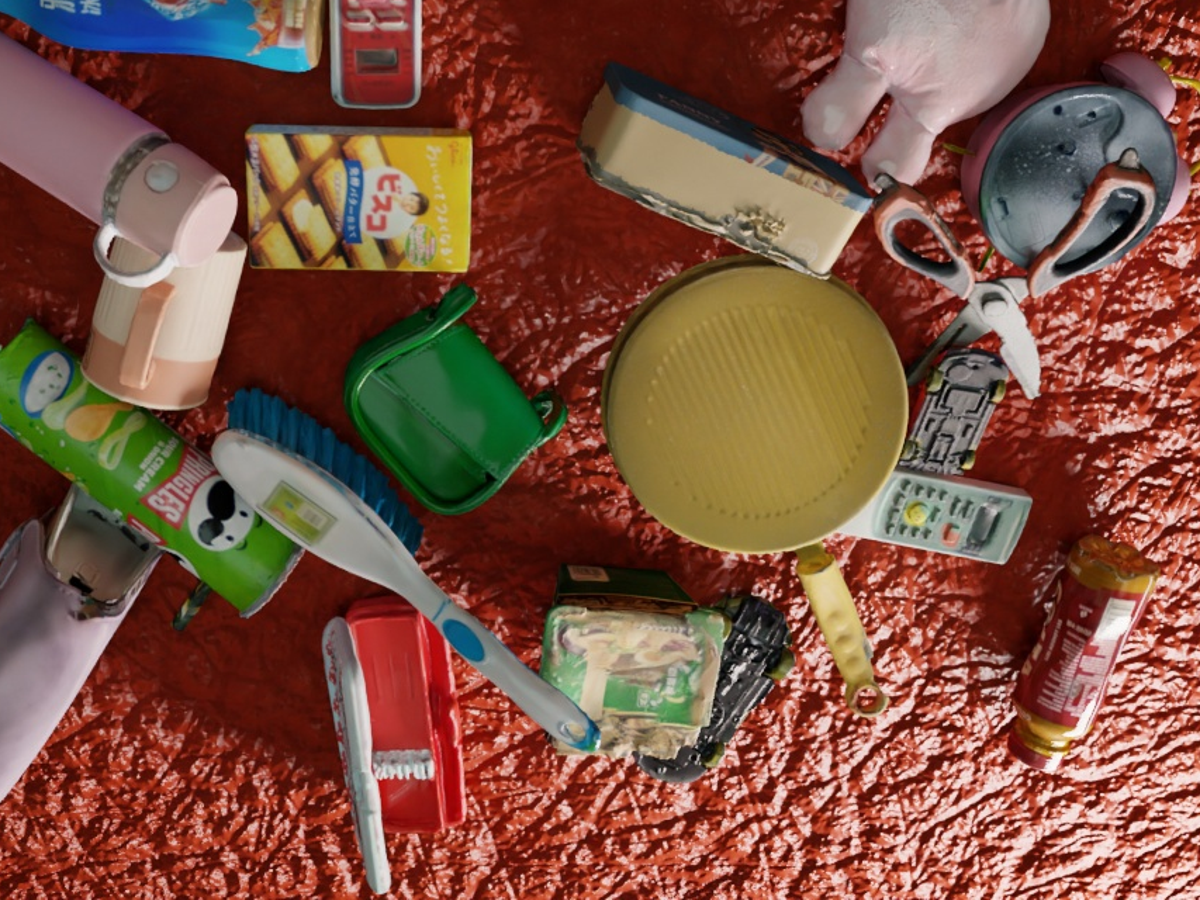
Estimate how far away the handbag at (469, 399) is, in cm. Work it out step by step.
Edge pixels: (373, 336), (500, 489)
True span ~ 13.1 cm
Span in pixels = sqrt((500 - 373)**2 + (489 - 336)**2) = 199 px
Focal length ~ 1290 px
Distance = focal length * true span / span in pixels = 1290 * 13.1 / 199 = 84.9 cm
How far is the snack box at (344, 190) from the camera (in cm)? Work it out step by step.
Edge pixels: (245, 196), (470, 202)
True span ~ 14.1 cm
Span in pixels = sqrt((470 - 245)**2 + (202 - 196)**2) = 225 px
Distance = focal length * true span / span in pixels = 1290 * 14.1 / 225 = 80.8 cm
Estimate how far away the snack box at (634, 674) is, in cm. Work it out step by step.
Edge pixels: (619, 567), (619, 757)
True span ~ 13.2 cm
Span in pixels = 757 - 567 = 190 px
Distance = focal length * true span / span in pixels = 1290 * 13.2 / 190 = 89.6 cm
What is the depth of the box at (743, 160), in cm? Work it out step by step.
Edge pixels: (585, 114), (851, 233)
True span ~ 17.5 cm
Span in pixels = sqrt((851 - 585)**2 + (233 - 114)**2) = 291 px
Distance = focal length * true span / span in pixels = 1290 * 17.5 / 291 = 77.6 cm
